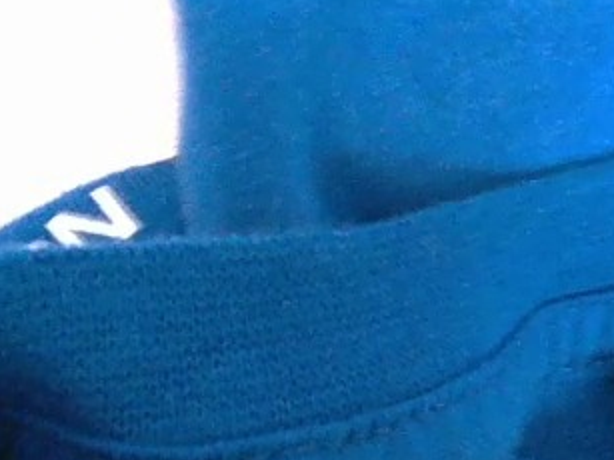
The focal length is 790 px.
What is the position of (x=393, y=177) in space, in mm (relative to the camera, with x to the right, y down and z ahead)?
(12, -7, 112)

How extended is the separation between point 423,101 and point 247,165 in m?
0.027

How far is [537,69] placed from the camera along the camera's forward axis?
114 millimetres

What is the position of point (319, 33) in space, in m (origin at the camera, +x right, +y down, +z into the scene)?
(0.002, -0.028, 0.117)

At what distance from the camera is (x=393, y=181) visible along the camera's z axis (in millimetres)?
111

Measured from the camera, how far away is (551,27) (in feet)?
0.385

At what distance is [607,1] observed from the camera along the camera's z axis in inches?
4.69

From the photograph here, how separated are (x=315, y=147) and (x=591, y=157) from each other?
0.040 metres

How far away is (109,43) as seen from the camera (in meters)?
0.119

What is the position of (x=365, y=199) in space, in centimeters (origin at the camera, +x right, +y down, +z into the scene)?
(0.8, -0.4, 11.2)

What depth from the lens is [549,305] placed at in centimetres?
10.2

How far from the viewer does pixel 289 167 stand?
11.0 cm

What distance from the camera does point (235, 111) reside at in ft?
0.363

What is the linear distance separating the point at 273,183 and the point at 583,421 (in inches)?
2.14

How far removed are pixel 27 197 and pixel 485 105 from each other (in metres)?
0.068

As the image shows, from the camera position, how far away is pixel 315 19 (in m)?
0.117
